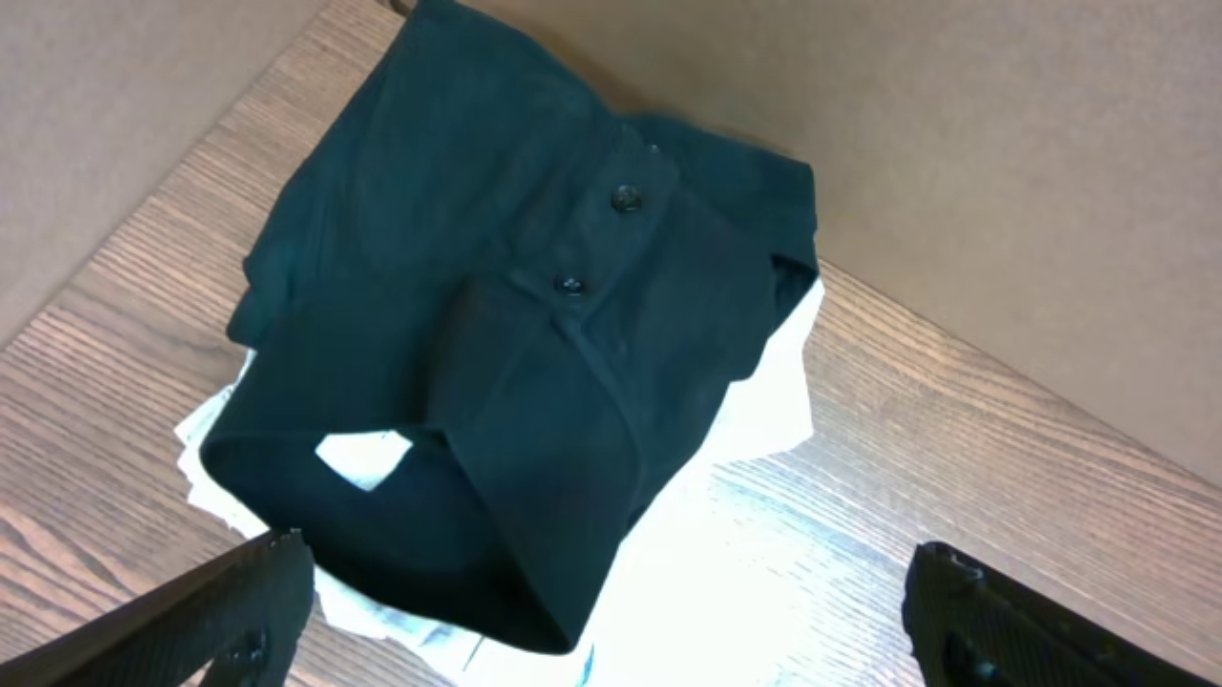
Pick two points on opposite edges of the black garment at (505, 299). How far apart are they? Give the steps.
Actual size ≈ 20.7 cm
Endpoints: (328, 570), (626, 117)
Size in the image = √((626 − 328)² + (570 − 117)²) = 542 px
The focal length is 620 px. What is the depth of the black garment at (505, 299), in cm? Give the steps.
Depth = focal length × actual size ÷ size in the image = 620 × 20.7 ÷ 542 = 23.7 cm
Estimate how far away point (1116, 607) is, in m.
0.41
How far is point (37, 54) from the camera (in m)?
0.28
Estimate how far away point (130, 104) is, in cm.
33.2
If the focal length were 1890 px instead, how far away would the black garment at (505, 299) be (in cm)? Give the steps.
Depth = focal length × actual size ÷ size in the image = 1890 × 20.7 ÷ 542 = 72.2 cm
